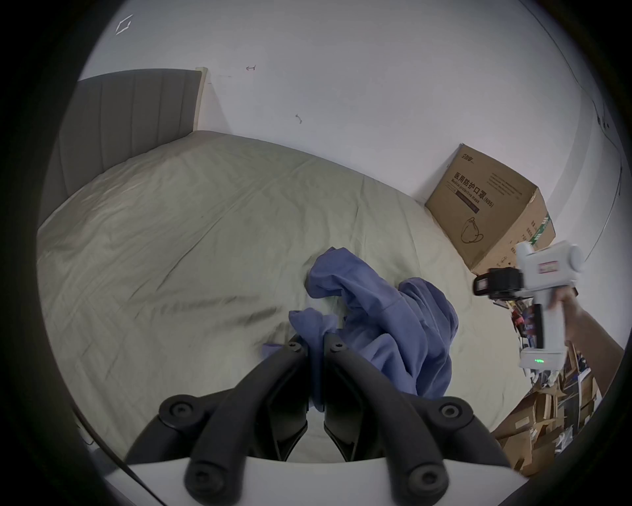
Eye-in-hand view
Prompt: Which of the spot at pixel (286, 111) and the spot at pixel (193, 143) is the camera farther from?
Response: The more distant is the spot at pixel (286, 111).

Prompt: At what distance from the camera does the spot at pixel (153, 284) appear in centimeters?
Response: The depth is 19.9cm.

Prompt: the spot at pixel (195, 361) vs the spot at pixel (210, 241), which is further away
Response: The spot at pixel (210, 241), I'd say.

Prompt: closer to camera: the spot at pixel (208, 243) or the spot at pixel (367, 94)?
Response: Closer: the spot at pixel (208, 243)

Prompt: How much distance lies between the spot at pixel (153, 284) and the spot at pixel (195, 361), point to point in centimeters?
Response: Best guess: 12.8cm.

